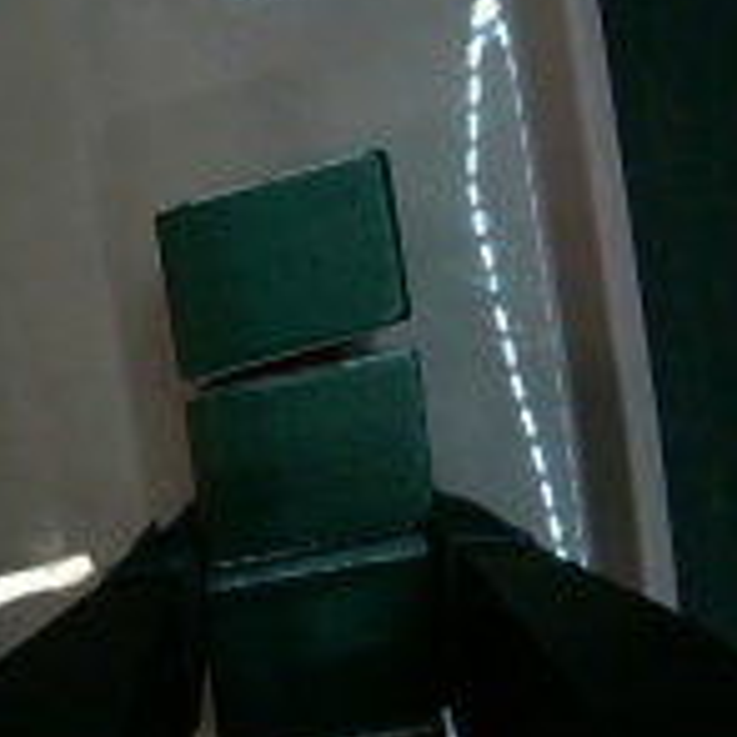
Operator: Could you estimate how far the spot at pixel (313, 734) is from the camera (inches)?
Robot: I'd estimate 4.8 inches.
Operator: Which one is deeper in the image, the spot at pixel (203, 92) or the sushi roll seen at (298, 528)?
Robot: The spot at pixel (203, 92), by depth.
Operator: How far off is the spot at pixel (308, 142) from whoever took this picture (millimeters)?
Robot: 159 millimeters from the camera.
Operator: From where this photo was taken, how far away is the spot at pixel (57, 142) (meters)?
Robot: Its depth is about 0.153 meters.
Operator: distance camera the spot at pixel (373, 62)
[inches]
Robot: It's roughly 6.3 inches from the lens.
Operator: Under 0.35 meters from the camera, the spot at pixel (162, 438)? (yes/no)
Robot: Yes.
